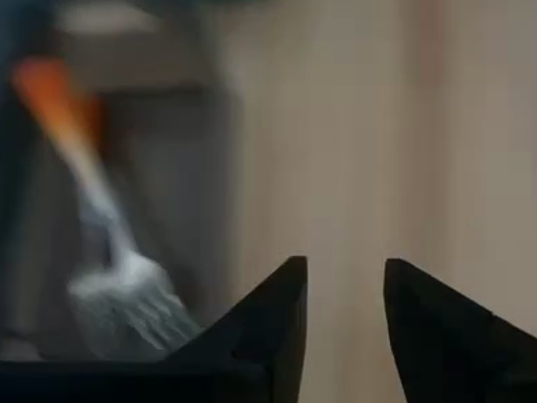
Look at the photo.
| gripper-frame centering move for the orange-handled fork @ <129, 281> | 104 mm left; 59 mm down |
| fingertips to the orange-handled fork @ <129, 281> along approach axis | 103 mm |
